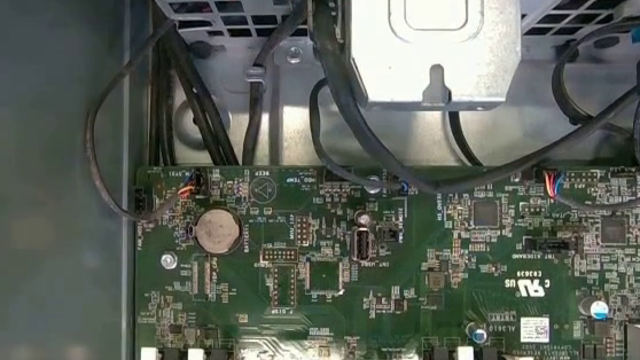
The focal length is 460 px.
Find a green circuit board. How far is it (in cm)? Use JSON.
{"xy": [296, 266], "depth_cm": 21.0}
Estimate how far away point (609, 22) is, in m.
0.198
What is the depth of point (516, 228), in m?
0.207
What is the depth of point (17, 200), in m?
0.131
